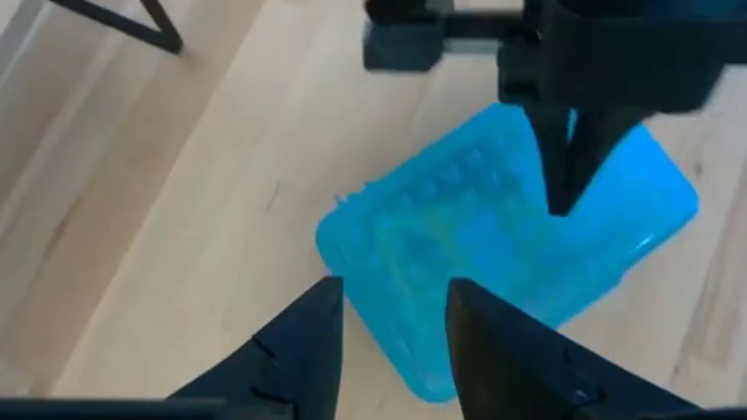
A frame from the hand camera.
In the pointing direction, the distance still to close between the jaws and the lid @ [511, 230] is 7.3 in.
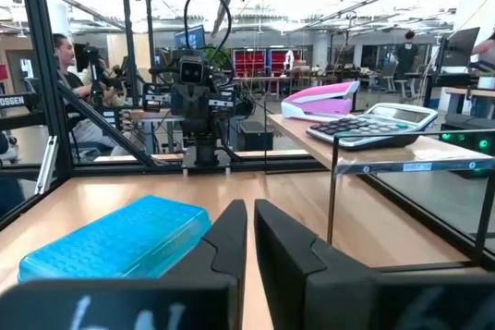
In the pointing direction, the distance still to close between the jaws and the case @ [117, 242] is 8.0 in.
